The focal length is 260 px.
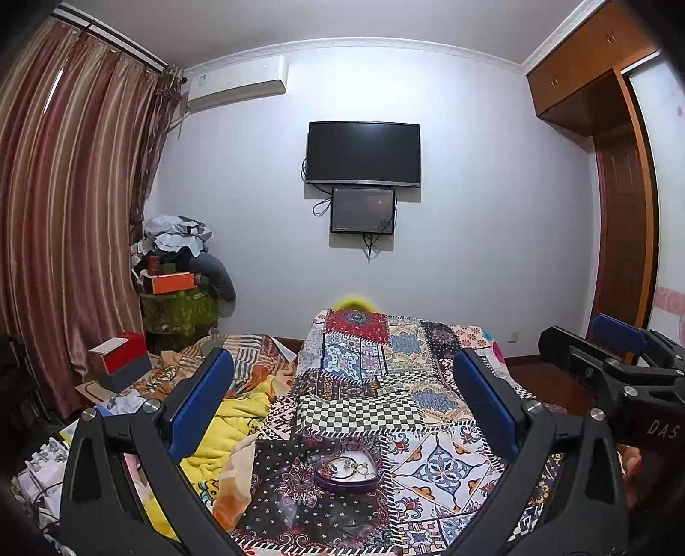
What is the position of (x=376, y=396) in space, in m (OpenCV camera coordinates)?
(0.084, 0.315, 0.633)

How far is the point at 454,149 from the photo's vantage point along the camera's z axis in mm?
1534

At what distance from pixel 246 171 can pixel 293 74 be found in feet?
2.769

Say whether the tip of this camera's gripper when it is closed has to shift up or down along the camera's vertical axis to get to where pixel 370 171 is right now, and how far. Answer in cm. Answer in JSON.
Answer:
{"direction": "up", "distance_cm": 68.2}

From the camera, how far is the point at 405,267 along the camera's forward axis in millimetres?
1689

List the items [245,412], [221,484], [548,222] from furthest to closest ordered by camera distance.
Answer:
[548,222], [245,412], [221,484]

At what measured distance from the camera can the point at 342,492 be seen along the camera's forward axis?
0.301 metres

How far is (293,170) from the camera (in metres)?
1.643

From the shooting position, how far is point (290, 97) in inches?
61.51

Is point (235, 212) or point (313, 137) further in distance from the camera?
point (235, 212)

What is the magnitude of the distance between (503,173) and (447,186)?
47.7cm

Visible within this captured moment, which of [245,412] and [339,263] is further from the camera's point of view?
[339,263]

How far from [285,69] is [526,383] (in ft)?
9.504

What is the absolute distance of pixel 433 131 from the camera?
5.006 ft

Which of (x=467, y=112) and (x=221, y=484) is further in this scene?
(x=467, y=112)

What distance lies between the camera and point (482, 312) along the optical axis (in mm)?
1695

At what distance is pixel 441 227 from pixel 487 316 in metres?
0.734

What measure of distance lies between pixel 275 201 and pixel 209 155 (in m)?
0.703

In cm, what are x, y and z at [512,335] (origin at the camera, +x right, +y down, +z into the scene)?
(130.9, 46.1, 170.2)

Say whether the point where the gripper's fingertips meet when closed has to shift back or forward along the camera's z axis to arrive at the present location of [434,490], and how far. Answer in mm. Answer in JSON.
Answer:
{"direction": "forward", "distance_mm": 163}

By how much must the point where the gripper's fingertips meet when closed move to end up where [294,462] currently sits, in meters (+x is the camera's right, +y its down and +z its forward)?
(-0.082, 0.278, 0.222)

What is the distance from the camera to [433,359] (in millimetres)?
852

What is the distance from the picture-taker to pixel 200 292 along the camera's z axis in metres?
1.548

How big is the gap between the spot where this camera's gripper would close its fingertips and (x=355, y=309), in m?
1.643

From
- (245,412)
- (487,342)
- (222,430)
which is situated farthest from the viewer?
(487,342)

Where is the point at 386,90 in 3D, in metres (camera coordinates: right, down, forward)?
(0.302, -1.304, 1.501)

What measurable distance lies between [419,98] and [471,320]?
64.40 inches
